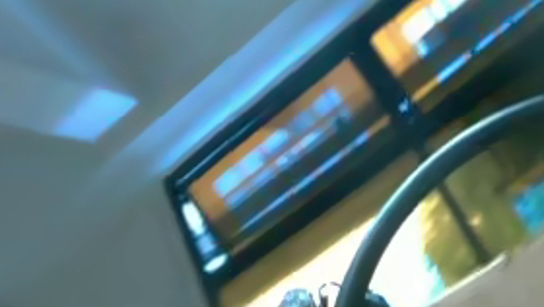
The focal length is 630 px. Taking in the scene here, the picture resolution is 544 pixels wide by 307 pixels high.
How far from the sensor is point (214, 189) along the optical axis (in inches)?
143.79

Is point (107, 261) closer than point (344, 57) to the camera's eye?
No

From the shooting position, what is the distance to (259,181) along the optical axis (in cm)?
352.9

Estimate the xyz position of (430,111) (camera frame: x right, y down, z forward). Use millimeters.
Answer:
(797, -208, 3086)

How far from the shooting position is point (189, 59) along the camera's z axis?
10.985ft

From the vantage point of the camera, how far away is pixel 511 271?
61.3 centimetres

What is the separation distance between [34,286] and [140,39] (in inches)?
69.13

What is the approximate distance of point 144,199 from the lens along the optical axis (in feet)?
12.248

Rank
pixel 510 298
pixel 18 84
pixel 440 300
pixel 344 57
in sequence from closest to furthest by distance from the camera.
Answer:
pixel 510 298 < pixel 440 300 < pixel 18 84 < pixel 344 57

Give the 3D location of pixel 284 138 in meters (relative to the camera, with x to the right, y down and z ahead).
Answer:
(0.080, -0.084, 3.474)

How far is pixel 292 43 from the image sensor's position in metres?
3.424

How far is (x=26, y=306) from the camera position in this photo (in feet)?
13.240

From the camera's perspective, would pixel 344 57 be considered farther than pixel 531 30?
Yes

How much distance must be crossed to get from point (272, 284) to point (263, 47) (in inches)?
49.39

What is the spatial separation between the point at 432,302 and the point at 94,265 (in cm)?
339.9

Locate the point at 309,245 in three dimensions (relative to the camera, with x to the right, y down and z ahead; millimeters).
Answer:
(208, 473, 3338)

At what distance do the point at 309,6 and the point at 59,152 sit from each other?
1.691 metres

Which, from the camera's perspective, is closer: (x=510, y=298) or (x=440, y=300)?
(x=510, y=298)

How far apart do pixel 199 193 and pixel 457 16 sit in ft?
5.720

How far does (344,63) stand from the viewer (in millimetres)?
3361

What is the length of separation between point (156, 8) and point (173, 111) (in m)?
0.636

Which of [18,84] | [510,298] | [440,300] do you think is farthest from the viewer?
[18,84]

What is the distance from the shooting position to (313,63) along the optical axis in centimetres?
344.5
